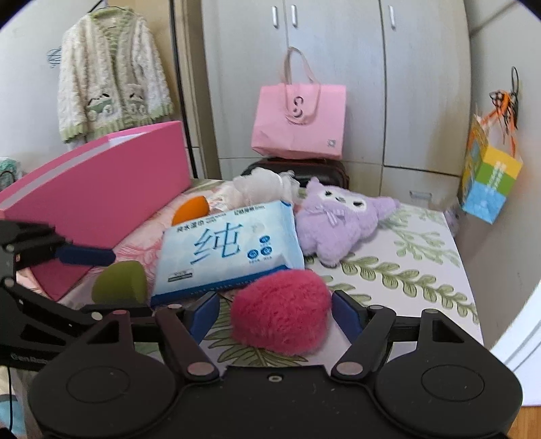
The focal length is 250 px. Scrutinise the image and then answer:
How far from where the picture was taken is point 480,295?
0.535 m

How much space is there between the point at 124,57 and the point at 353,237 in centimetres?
121.5

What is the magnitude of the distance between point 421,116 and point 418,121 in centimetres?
2.4

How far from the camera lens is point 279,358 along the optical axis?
14.4cm

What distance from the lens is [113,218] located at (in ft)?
0.820

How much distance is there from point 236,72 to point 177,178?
73.6cm

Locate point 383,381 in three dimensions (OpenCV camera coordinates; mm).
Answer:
(26, 33, 48)

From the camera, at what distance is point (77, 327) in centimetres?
10.0

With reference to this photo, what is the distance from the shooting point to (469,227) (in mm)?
696

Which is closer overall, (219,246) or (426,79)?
(219,246)

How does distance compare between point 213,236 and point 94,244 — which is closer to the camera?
point 213,236

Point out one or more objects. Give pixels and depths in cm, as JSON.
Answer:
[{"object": "purple plush", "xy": [338, 219], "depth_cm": 21.4}, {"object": "wipes pack", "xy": [230, 247], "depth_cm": 19.1}, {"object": "bed", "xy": [423, 270], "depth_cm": 19.9}, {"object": "green sponge", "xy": [120, 284], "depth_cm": 16.3}, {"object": "orange sponge", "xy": [191, 209], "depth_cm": 23.3}, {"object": "white pouf", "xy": [264, 185], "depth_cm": 25.6}]

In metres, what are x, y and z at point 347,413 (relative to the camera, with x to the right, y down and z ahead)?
(0.015, 0.036, 0.041)

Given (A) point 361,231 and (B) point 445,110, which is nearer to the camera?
(A) point 361,231

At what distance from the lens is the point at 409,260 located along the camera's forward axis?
8.38 inches

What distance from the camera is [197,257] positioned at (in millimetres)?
191

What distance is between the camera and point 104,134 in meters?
0.803

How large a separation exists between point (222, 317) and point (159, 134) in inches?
10.28
